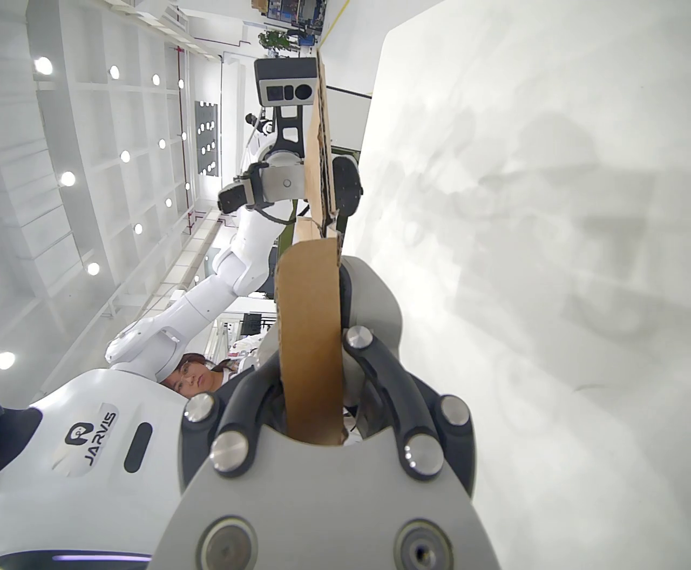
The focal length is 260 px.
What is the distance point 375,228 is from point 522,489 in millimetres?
465

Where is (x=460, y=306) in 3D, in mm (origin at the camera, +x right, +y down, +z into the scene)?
(144, 42, 300)

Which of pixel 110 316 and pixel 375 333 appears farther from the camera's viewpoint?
pixel 110 316

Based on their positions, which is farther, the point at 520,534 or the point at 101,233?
the point at 101,233

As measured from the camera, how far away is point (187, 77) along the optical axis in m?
5.682

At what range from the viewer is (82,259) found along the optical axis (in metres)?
4.119

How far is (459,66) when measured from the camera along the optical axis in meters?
0.307

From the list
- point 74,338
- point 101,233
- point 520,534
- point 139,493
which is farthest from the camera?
point 101,233

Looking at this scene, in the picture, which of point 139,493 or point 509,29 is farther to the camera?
point 139,493

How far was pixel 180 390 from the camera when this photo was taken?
2.977 ft

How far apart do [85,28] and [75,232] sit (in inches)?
125.58

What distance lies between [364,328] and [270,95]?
274 mm

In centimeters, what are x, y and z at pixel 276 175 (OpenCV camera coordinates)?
(-7.0, -10.6, 28.4)

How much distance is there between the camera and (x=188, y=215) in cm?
686.0

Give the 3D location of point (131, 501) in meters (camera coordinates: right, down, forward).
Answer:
(-0.270, 0.303, 0.300)

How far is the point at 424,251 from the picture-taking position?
377 millimetres

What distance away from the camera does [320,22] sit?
459.1 centimetres

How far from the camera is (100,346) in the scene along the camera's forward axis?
431.3cm

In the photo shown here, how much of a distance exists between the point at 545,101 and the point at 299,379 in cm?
28.4

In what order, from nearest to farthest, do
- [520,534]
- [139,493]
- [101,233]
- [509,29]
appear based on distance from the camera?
[520,534] < [509,29] < [139,493] < [101,233]

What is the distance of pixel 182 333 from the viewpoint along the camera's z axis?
577 millimetres

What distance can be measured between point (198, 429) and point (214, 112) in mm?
7658

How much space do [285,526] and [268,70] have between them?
31.9cm
